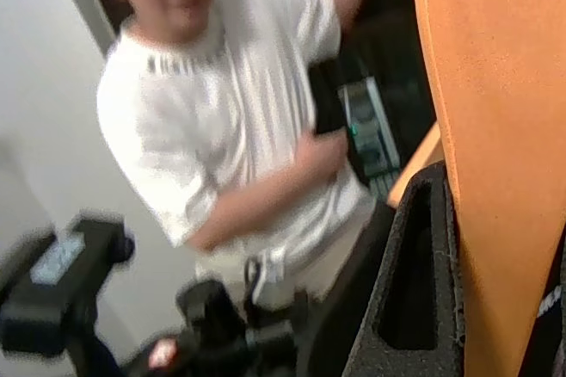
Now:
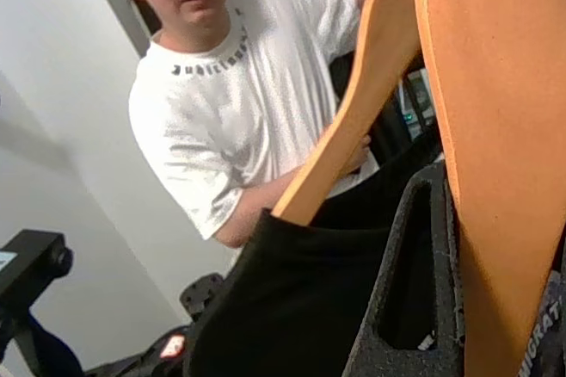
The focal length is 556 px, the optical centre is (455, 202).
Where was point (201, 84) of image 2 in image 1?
[177, 82]
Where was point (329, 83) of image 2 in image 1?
[308, 88]
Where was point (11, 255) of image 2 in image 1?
[79, 245]
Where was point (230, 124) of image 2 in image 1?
[207, 124]
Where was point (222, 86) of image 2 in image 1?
[199, 85]
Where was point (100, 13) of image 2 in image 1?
[60, 3]
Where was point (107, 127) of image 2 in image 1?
[59, 124]
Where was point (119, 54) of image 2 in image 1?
[81, 49]
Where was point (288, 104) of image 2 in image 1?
[267, 108]
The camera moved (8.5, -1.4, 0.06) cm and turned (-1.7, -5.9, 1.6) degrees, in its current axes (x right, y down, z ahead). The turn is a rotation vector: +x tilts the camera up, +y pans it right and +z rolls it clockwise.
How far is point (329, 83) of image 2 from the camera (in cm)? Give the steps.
In image 1: (308, 88)
Lens distortion: small
With the camera's turn undone = (308, 88) rotated by (1.7, 5.9, -1.6) degrees = (364, 77)
Shift in x = 364 - 329 = 35 px
Pixels from centre = 364 - 455 = -91 px
Depth = (focal length * move right - pixels from centre * move ahead) / shift = (556 * 8.5 - (-91) * 0.06) / 35 = (4726 - (-5.46)) / 35 = 4731.46 / 35 = 135.2 cm
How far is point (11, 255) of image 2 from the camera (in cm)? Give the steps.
In image 1: (79, 245)
Lens distortion: small
With the camera's turn undone = (79, 245) rotated by (1.7, 5.9, -1.6) degrees = (159, 235)
Shift in x = 159 - 11 = 148 px
Pixels from centre = 159 - 455 = -296 px
Depth = (focal length * move right - pixels from centre * move ahead) / shift = (556 * 8.5 - (-296) * 0.06) / 148 = (4726 - (-17.76)) / 148 = 4743.76 / 148 = 32.1 cm
